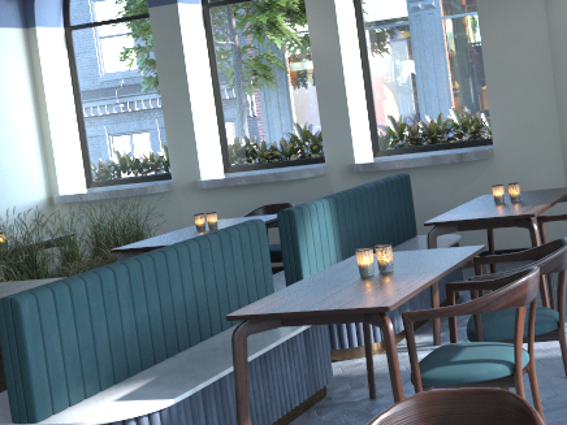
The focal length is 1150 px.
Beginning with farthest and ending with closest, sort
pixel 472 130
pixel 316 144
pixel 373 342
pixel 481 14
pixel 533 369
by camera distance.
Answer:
pixel 316 144 → pixel 472 130 → pixel 481 14 → pixel 373 342 → pixel 533 369

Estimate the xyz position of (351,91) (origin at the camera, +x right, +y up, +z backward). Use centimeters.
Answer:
(63, 111, -1051)

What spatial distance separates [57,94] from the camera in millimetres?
11913

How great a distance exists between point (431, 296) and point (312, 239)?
31.6 inches

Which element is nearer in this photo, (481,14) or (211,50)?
(481,14)

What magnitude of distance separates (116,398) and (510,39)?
235 inches

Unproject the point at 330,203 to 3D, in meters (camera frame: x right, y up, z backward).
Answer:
(0.31, 0.06, -7.40)

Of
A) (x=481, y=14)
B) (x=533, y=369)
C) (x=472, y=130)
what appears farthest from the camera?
(x=472, y=130)

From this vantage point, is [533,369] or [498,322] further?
[498,322]

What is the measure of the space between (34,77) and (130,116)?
101 cm

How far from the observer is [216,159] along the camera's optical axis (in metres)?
11.4

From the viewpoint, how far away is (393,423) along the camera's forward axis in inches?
112

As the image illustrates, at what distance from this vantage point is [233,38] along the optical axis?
11.3 meters

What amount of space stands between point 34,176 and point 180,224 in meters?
1.57

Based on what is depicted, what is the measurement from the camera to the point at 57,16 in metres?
12.0

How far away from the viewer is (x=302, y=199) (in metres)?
10.7

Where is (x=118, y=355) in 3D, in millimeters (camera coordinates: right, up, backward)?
(-709, -619, -5121)

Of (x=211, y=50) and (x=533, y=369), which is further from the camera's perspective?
(x=211, y=50)

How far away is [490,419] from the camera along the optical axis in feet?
9.16

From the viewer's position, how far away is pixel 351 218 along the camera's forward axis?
771 cm

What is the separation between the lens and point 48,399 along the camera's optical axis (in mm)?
4664

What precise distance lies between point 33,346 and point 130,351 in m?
0.68

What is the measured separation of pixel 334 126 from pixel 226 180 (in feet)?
3.64
